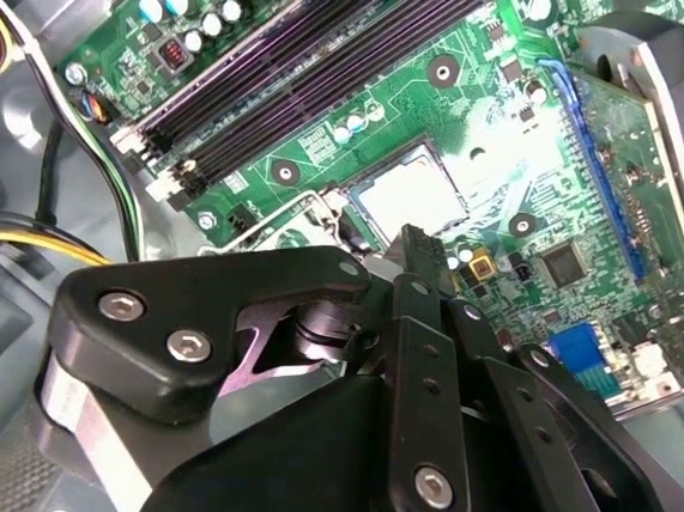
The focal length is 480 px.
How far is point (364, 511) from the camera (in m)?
0.06
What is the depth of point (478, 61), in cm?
17.5
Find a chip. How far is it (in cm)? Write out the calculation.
Location: (562, 262)
Edge pixels: (549, 272), (579, 257)
Span in pixels = sqrt((579 - 549)**2 + (272 - 257)**2) = 34 px
True span ~ 1.5 cm
Depth = focal length * true span / span in pixels = 480 * 1.5 / 34 = 21.2 cm
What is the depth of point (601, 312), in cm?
23.7
